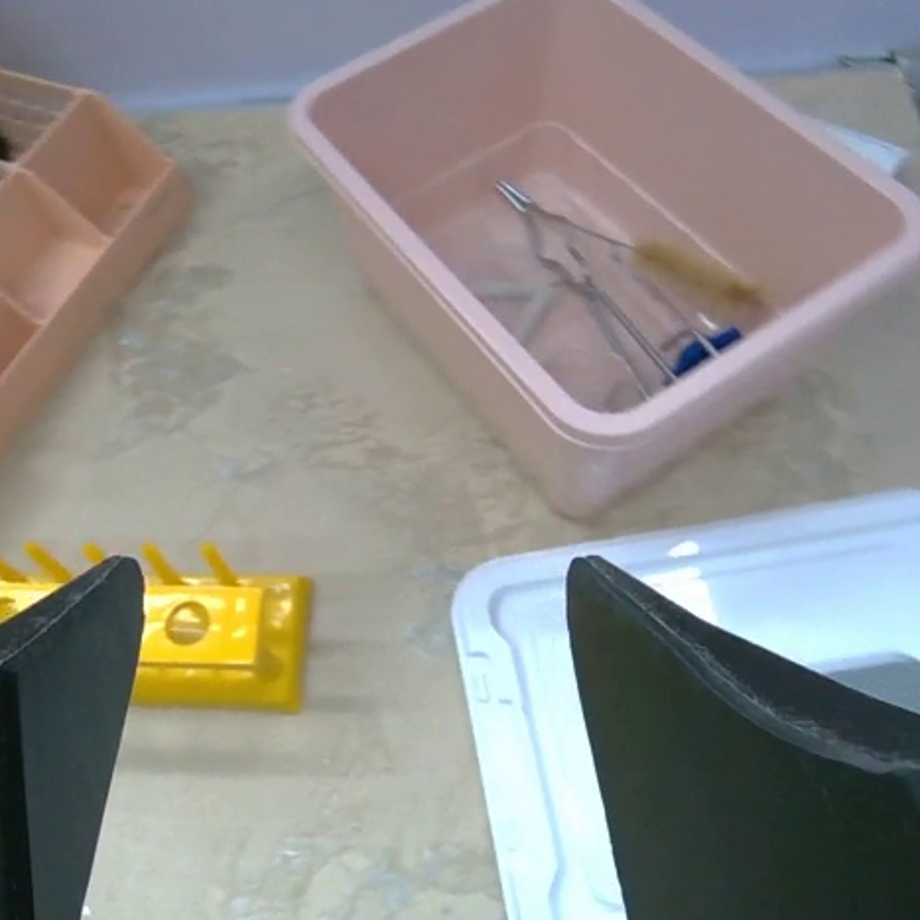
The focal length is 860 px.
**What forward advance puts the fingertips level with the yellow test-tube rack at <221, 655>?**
4.1 in

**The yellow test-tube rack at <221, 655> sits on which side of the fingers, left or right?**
left

